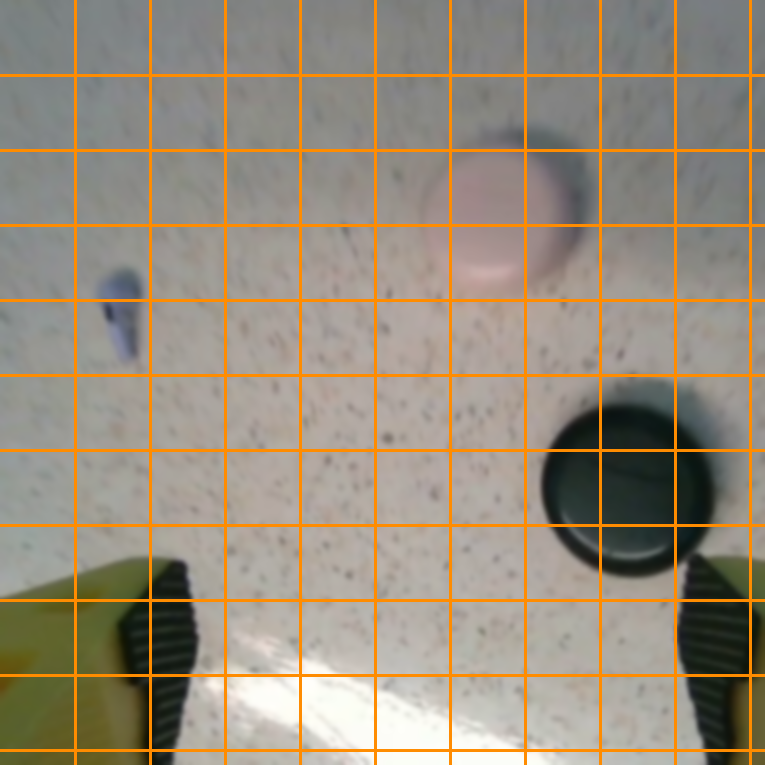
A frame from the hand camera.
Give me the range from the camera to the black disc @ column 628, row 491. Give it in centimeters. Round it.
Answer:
24
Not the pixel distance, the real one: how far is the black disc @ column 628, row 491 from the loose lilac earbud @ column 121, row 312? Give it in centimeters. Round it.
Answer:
19
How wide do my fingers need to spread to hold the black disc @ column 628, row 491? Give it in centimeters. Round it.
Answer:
5
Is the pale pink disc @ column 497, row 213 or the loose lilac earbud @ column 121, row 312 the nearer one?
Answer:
pale pink disc
